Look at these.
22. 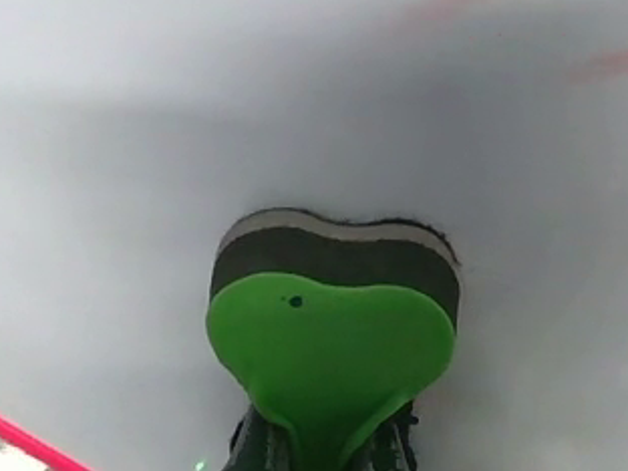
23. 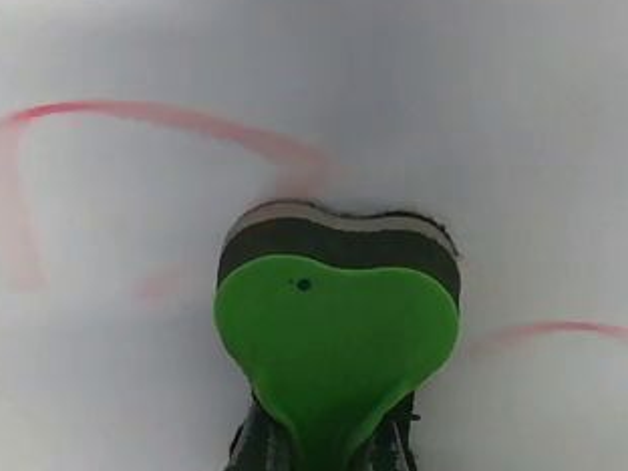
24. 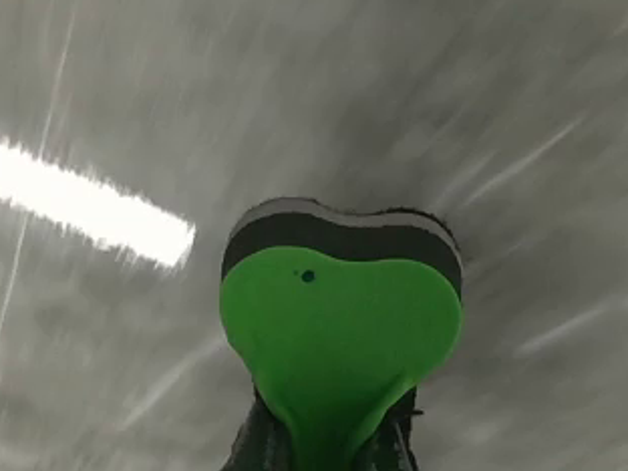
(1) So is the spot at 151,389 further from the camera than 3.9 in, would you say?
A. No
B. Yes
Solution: B
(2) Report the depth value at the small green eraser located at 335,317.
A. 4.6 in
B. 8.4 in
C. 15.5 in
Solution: A
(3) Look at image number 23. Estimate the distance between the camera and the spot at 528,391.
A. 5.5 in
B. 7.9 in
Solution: A
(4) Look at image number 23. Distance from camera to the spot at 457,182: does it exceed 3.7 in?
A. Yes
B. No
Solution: A
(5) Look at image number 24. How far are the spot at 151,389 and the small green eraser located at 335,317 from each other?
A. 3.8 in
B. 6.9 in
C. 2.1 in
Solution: A
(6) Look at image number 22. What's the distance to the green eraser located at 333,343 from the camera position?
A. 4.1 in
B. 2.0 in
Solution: A
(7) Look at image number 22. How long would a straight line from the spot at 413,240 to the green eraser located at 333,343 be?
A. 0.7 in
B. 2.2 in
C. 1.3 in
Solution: A
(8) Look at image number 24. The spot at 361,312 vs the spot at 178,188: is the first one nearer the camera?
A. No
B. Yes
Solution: B
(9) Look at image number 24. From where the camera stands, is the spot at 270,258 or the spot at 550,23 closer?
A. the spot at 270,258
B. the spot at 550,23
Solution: A
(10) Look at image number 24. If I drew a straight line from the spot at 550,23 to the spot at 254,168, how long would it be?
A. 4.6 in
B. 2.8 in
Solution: B
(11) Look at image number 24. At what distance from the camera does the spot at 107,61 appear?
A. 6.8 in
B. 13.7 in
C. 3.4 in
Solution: A
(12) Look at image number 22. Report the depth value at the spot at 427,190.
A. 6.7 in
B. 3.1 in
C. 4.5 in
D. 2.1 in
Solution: C
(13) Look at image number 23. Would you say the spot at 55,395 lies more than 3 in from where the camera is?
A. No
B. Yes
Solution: B
